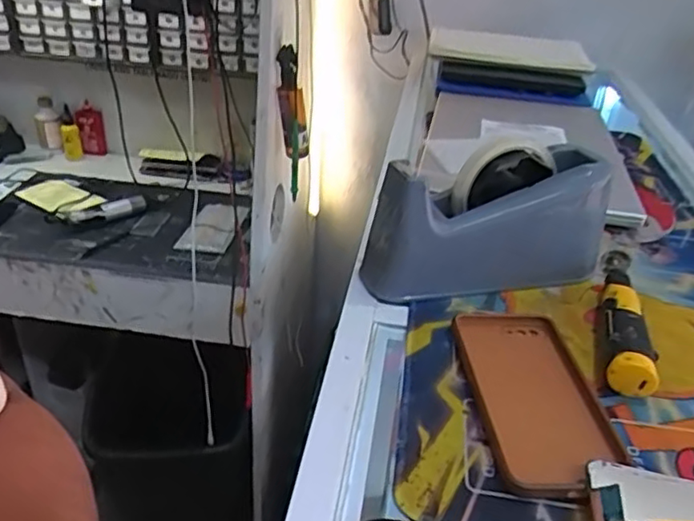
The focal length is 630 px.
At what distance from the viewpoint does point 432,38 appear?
102.4 cm

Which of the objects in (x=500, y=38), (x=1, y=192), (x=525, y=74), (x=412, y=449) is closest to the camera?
(x=412, y=449)

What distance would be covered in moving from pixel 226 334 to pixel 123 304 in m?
0.172

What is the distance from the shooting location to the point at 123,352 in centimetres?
107.4

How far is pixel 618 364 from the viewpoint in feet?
1.343

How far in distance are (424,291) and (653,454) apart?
0.194 m

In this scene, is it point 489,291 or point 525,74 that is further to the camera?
point 525,74

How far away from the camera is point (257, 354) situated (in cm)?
108.3

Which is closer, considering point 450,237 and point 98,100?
point 450,237

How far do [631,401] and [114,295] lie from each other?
828 mm

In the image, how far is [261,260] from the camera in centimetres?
98.8

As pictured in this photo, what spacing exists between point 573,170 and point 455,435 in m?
0.238

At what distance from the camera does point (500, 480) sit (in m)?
0.354

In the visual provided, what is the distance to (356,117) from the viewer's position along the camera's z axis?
126.1 centimetres

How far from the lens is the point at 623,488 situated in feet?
1.078

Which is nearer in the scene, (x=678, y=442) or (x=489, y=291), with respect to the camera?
(x=678, y=442)

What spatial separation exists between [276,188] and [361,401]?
66.9 cm

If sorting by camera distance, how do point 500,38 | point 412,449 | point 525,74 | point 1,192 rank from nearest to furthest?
point 412,449 < point 525,74 < point 500,38 < point 1,192

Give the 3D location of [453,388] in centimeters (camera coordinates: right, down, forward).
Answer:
(7.0, 8.4, 41.6)

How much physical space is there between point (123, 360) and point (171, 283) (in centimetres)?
18.9

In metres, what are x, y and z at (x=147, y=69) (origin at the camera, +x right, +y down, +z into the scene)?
(-0.362, -0.346, 1.147)

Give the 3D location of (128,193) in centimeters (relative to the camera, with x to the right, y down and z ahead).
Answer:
(-41.4, -12.7, 120.2)

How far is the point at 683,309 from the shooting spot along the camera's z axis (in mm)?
512
